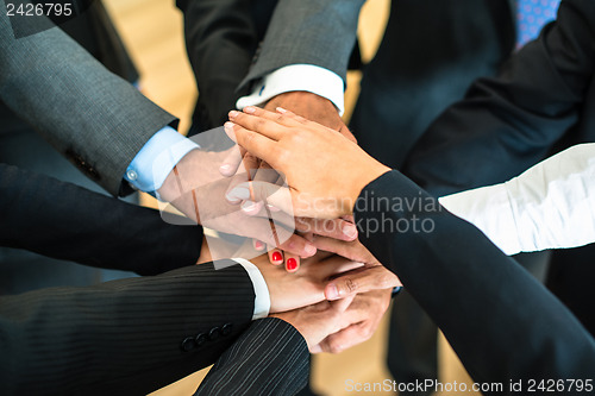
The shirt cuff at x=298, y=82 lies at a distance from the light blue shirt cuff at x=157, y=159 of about 15.0 cm.
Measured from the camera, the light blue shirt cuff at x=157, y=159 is 71.6 cm away.
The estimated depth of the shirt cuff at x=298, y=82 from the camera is 75.3 cm.
